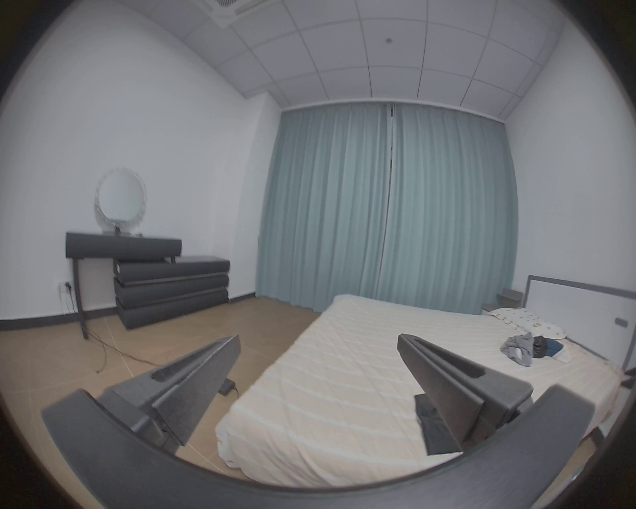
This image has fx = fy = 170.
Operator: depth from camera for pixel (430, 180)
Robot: 160.3 cm
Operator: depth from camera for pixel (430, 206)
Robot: 161.1 cm
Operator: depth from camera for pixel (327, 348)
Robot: 67.2 cm
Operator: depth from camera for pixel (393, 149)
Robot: 172.1 cm
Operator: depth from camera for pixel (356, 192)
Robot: 187.4 cm
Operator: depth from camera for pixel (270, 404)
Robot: 35.1 cm
